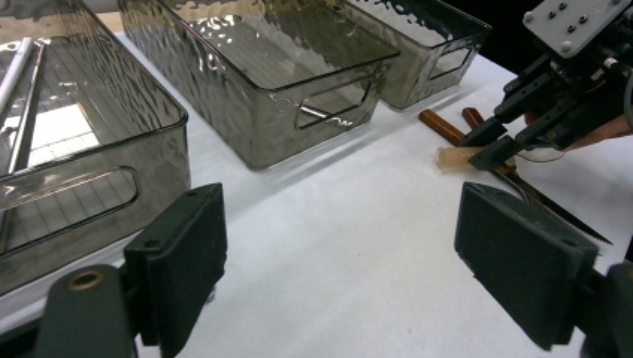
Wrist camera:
The estimated distance from the surface at (164, 130) to the surface at (106, 75) is 15 centimeters.
The range from the camera to the surface at (164, 130) is 17 centimeters.
From the surface at (388, 91) to the surface at (136, 254) it is 34 centimeters.
As for the surface at (66, 236) and the surface at (106, 75), the farther away is the surface at (106, 75).
The estimated depth of the surface at (550, 240) from the camera is 7 centimeters.
